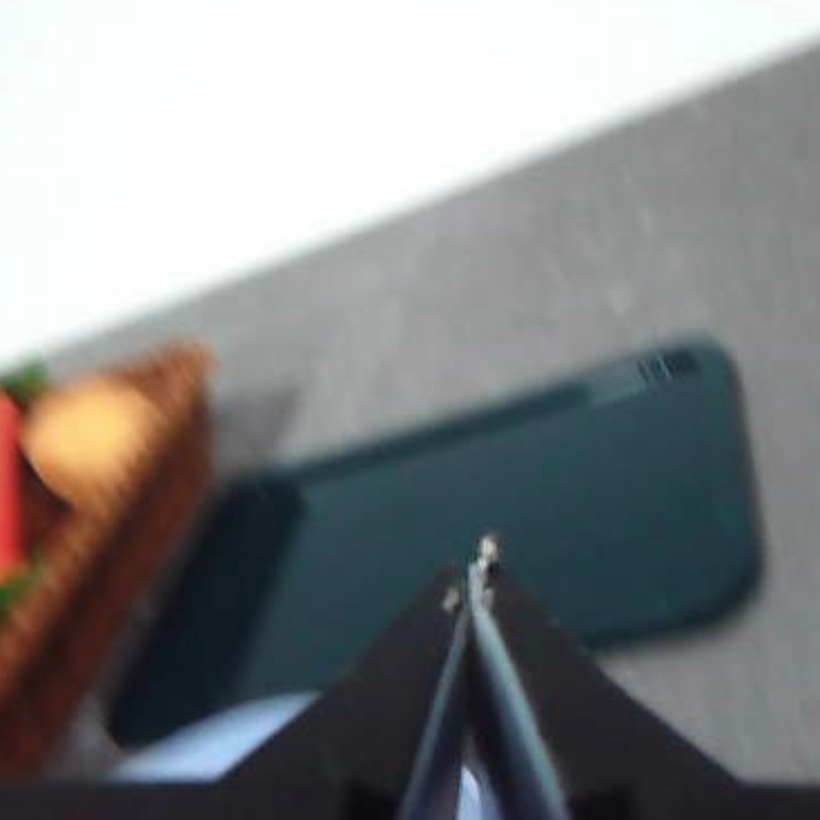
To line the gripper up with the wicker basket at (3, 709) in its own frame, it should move 173 mm to the left and 173 mm down.
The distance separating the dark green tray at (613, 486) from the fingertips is 274 mm.
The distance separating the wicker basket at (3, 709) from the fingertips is 317 mm.
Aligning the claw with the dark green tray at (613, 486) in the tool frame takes 56 mm to the right and 103 mm down.
